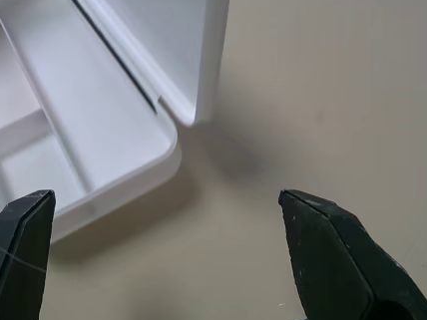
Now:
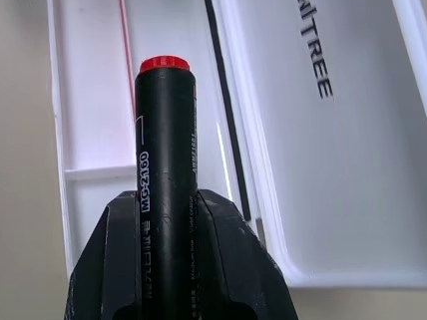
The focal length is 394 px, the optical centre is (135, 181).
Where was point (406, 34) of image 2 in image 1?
out of view
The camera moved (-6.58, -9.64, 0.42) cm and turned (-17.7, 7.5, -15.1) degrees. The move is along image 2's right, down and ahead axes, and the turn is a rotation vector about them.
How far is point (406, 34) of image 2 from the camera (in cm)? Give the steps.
Match in image 1: out of view, so can't triangulate
Depth ≈ 11.1 cm
